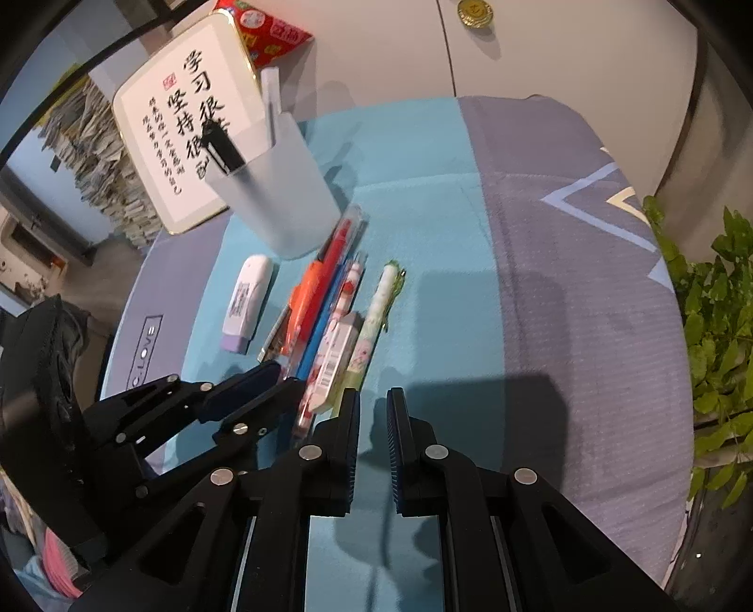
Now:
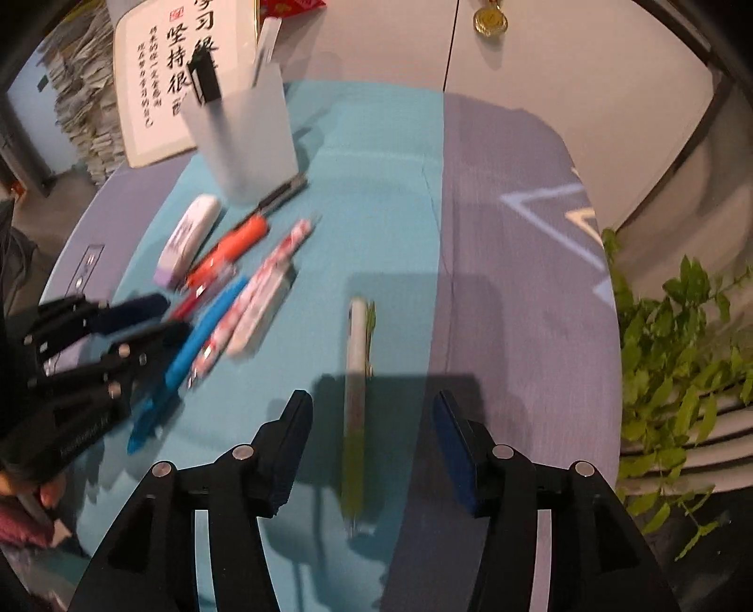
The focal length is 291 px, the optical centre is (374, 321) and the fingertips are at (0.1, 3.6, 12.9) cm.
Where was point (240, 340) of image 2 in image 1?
[321, 394]
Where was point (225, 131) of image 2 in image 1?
[257, 192]
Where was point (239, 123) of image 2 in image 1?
[268, 181]
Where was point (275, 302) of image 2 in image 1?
[348, 350]
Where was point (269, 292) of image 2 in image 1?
[342, 342]
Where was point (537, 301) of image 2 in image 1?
[596, 297]
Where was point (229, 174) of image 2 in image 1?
[272, 231]
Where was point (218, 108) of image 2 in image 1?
[245, 174]
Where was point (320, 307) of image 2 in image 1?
[393, 347]
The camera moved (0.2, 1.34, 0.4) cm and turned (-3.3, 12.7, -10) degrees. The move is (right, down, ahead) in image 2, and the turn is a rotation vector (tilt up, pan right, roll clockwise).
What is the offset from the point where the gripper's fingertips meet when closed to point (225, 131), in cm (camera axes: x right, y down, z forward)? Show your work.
Same point in image 1: (257, 192)
Lens distortion: too large to triangulate
Estimated depth ≈ 13.5 cm
Right of the camera ≈ -9.3 cm
Down from the camera ≈ -11.9 cm
Offset = (right, down, depth) - fingertips = (-9.3, -11.9, 13.5) - (0.1, 3.6, 12.9) = (-9.4, -15.5, 0.6) cm
Between the fingers? no
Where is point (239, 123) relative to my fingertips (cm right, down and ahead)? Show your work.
Same point in image 1: (268, 181)
Lens distortion: too large to triangulate
Estimated depth ≈ 13.3 cm
Right of the camera ≈ -8.3 cm
Down from the camera ≈ -12.1 cm
Offset = (right, down, depth) - fingertips = (-8.3, -12.1, 13.3) - (0.1, 3.6, 12.9) = (-8.4, -15.7, 0.4) cm
Between the fingers? no
